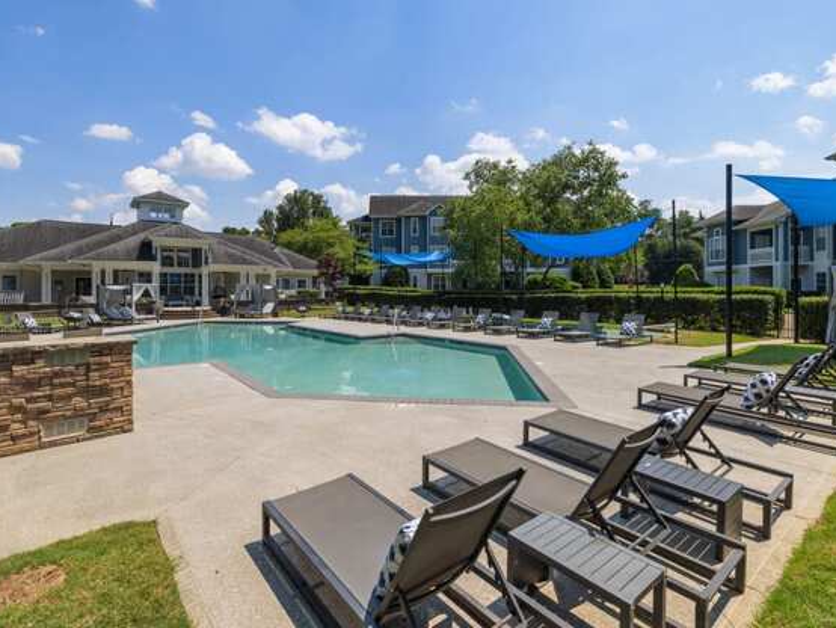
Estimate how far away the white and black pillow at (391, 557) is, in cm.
193.0
